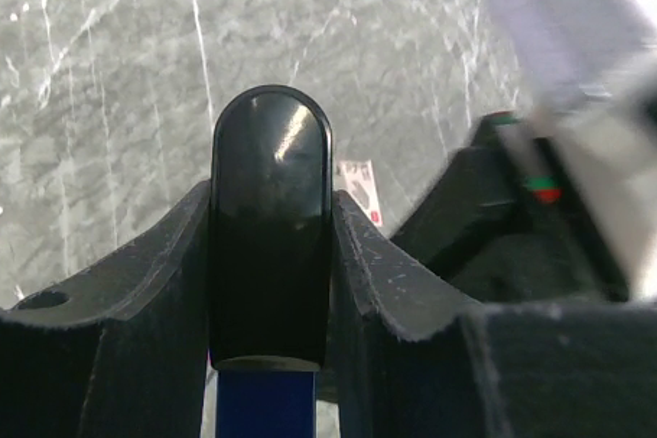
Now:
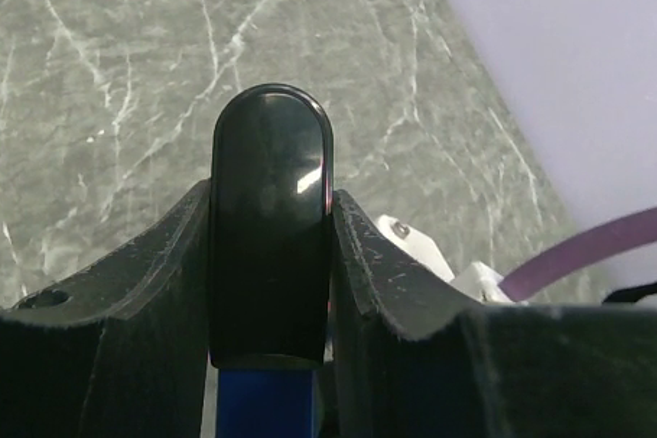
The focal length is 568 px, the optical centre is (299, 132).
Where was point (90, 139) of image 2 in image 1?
[13, 16]
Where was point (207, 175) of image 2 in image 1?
[155, 46]
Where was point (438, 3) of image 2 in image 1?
out of view
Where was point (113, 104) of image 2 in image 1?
out of view
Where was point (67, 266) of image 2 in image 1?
[9, 160]
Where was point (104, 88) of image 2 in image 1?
out of view
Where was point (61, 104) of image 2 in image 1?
out of view
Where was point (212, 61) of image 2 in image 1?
out of view
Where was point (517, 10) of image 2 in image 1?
out of view
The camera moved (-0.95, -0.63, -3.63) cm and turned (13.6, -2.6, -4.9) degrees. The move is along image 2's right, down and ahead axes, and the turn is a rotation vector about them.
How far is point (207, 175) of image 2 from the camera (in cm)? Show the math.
In image 1: (155, 46)
Lens distortion: small
Corrected for the turn = (155, 46) rotated by (-13.6, 2.6, 4.9) degrees = (185, 171)
Parallax in x = 185 - 207 = -22 px
Pixels from centre = 185 - 299 = -114 px
Depth = (focal length * move right - pixels from centre * move ahead) / parallax = (568 * (-0.95) - (-114) * (-3.63)) / (-22) = (-539.6 - 413.82) / (-22) = -953.42 / (-22) = 43.3 cm
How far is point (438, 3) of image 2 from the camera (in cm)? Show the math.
In image 1: out of view, so can't triangulate
Estimated depth: about 75.2 cm
